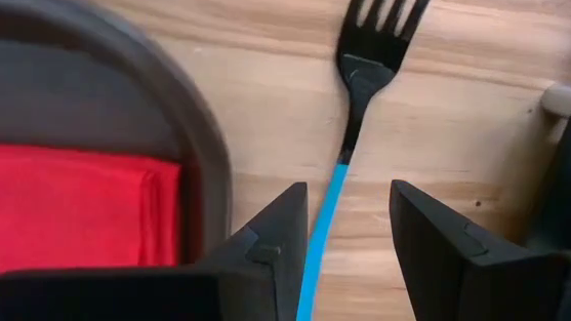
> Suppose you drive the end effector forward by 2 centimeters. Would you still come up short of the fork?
yes
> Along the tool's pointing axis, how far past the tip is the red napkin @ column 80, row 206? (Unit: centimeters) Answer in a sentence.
Depth-wise, along the approach, the red napkin lies in front of the fingers by 1.2 centimeters.
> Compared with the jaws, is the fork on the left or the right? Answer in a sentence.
To bring the tool in line with the fork, nudge it right.
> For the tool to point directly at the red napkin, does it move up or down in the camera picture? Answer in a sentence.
To point right at the red napkin, the image-frame shift for the gripper is down.
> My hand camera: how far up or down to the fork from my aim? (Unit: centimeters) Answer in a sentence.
In the gripper frame, the vertical correction needed to align with the fork is 4.4 centimeters up.
